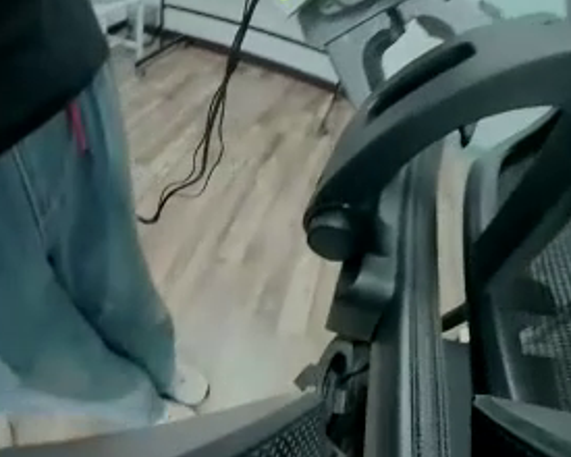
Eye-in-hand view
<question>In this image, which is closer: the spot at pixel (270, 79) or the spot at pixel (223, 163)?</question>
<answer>spot at pixel (223, 163)</answer>
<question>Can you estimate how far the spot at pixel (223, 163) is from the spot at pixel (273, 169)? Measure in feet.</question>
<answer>0.8</answer>
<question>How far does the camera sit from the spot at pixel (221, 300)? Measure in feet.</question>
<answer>3.8</answer>
